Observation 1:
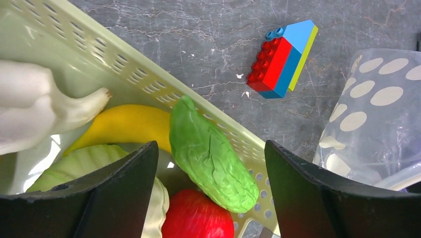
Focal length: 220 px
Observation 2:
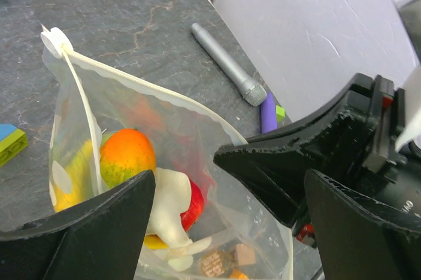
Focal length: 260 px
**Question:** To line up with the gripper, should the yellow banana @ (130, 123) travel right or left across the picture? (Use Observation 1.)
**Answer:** right

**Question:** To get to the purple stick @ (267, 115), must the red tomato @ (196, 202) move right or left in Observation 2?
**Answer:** right

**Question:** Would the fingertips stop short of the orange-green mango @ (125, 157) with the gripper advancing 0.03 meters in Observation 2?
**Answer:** Yep

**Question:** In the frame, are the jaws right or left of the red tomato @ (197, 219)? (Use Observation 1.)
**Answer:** right

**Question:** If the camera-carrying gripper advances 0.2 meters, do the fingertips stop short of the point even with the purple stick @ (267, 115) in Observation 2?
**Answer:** Yep

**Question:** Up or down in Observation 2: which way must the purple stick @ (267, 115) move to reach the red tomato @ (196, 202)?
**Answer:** down

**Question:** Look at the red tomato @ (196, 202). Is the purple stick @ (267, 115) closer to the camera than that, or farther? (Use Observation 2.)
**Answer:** farther

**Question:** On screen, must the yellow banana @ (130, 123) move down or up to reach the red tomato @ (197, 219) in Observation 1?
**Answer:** down

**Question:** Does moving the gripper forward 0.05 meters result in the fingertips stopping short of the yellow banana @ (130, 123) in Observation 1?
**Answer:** Nope

